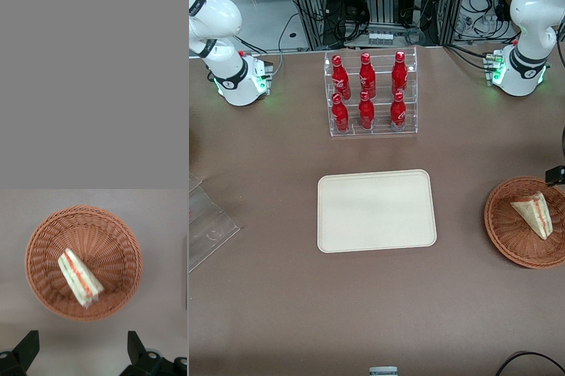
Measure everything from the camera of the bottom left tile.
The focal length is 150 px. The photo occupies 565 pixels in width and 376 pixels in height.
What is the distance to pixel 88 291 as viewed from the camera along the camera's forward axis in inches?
12.70

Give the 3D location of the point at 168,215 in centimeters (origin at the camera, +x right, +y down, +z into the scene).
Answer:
(19.5, -17.3, 38.7)

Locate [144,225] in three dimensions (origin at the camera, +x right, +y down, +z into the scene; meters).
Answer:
(0.134, -0.151, 0.395)

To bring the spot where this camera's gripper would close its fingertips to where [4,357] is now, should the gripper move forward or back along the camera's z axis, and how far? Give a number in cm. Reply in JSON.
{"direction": "back", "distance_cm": 6.0}

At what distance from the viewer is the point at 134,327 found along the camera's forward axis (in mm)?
492

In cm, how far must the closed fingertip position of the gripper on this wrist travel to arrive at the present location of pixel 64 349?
40.6

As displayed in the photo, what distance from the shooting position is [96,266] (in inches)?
16.25

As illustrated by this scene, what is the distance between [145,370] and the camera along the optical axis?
0.085 metres

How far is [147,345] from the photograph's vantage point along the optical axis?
0.515m

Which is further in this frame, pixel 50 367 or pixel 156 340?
pixel 50 367

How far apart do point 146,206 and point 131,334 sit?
358 mm

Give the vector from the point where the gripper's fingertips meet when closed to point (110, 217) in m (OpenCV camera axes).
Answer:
(0.047, -0.198, 0.172)

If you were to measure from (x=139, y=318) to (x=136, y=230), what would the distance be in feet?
0.881

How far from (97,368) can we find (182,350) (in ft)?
1.016

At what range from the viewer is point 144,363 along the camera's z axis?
0.094m

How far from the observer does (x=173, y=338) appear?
507 mm

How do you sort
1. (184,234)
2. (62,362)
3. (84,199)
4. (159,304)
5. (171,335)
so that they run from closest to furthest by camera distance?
(84,199), (184,234), (159,304), (171,335), (62,362)

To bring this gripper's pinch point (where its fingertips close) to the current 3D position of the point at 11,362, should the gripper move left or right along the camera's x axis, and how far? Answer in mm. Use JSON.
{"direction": "left", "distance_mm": 43}

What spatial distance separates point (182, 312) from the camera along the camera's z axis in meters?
0.475

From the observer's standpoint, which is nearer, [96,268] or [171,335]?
[96,268]

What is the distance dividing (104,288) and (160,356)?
335 mm

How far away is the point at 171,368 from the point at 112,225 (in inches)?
12.63

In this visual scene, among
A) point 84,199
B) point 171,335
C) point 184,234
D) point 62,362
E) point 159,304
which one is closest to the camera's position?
point 84,199

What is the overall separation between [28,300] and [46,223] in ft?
0.791

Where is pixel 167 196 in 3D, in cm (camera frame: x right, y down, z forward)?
(18.4, -21.5, 37.4)

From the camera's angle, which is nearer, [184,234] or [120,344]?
[184,234]

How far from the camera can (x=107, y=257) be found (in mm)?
405
